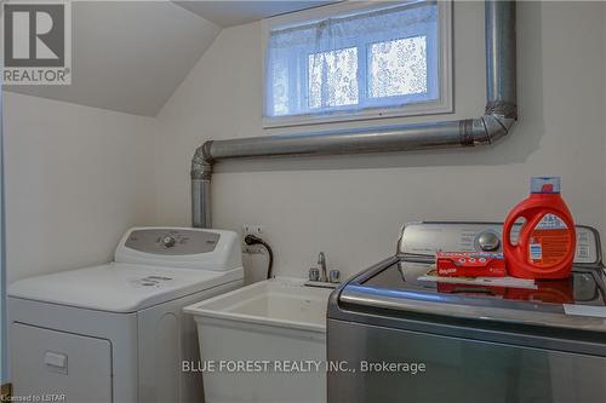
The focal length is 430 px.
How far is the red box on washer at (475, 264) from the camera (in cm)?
126.9
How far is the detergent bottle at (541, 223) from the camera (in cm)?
122.6
